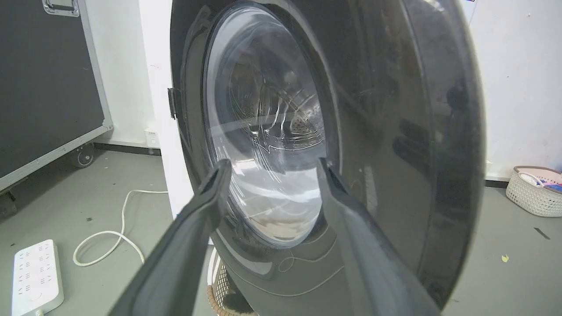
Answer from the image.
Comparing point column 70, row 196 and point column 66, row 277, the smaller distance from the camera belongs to point column 66, row 277.
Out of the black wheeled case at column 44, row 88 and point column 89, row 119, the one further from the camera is point column 89, row 119.
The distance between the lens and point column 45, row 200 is 81.1 cm.
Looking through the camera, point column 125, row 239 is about 67.4 cm away.
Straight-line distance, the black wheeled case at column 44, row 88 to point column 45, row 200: 44.1 cm.
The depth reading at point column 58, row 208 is 77.9 cm.
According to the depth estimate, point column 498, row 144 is 100.1 cm from the camera.
